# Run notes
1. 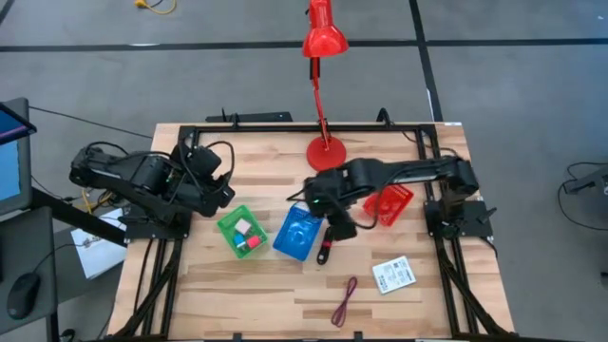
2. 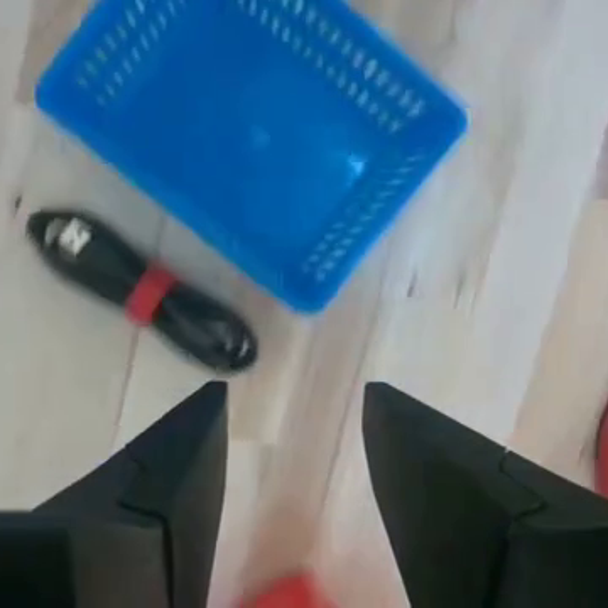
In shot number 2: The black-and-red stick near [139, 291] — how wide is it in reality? 3.0 centimetres.
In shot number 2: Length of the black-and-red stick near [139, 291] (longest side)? 13.3 centimetres.
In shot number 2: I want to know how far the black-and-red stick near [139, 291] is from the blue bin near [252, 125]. 10.5 centimetres.
